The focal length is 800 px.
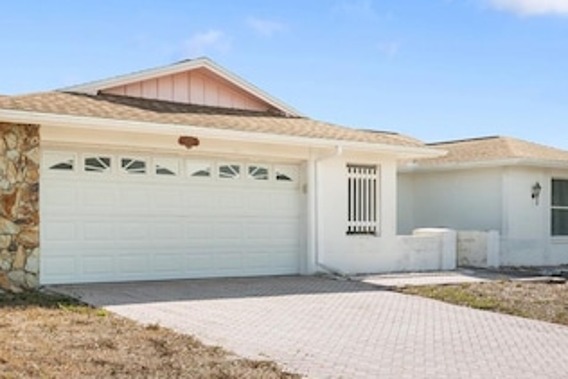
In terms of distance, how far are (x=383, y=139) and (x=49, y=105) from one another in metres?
7.66

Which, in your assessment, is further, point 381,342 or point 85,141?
point 85,141

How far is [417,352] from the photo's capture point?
31.0 ft

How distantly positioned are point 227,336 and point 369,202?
31.0 feet

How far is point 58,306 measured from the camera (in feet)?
40.1

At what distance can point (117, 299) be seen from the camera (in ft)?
43.0

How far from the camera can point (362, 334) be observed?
10.6 m

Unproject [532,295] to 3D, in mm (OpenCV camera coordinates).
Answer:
(4871, 2069, 15151)

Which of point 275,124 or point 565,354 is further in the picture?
point 275,124

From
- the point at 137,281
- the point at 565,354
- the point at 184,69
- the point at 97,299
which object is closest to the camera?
the point at 565,354

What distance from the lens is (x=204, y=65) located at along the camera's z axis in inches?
748

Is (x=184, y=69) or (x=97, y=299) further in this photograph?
(x=184, y=69)

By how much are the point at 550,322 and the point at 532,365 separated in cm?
363

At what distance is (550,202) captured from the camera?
883 inches

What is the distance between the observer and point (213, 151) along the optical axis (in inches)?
659

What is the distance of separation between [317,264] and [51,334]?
28.9ft

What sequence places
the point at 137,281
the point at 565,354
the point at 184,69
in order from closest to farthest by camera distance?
the point at 565,354, the point at 137,281, the point at 184,69

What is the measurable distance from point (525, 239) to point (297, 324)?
12.0m

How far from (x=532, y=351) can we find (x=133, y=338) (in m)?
4.92

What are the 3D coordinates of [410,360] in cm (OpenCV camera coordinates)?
(146, 197, 899)

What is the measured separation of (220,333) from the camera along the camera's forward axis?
34.0ft

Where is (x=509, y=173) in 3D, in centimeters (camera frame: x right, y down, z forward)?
(625, -46, 2172)

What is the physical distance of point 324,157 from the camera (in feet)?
59.2
